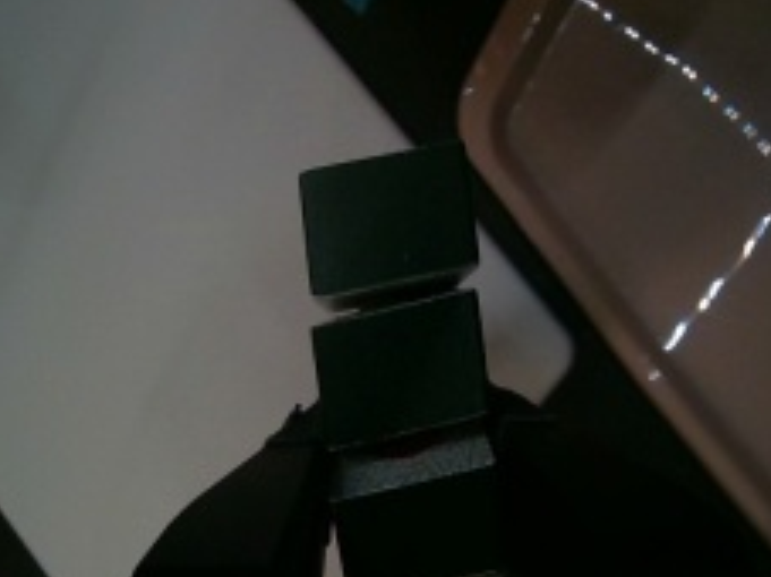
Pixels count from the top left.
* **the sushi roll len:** 3 centimetres
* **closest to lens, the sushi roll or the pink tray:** the sushi roll
